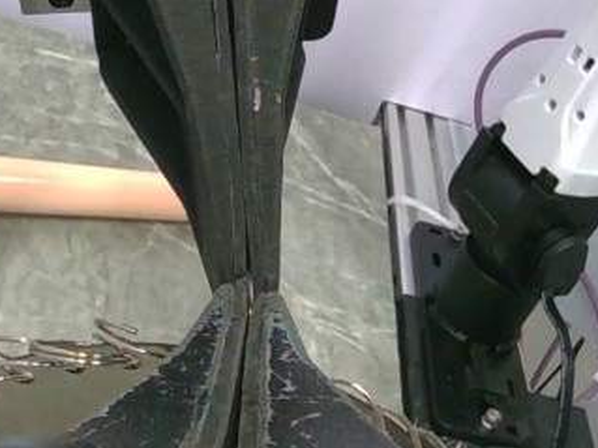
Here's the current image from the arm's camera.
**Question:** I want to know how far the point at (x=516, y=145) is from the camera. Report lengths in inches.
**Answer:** 18.1 in.

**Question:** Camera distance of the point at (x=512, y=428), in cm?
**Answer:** 49.6 cm.

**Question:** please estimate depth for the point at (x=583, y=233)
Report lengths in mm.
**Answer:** 478 mm.

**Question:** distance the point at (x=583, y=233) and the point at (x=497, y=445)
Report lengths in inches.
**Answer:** 5.4 in.

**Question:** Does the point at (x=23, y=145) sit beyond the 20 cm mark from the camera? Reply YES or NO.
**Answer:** YES.

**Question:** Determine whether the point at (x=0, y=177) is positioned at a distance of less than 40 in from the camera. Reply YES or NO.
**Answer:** YES.

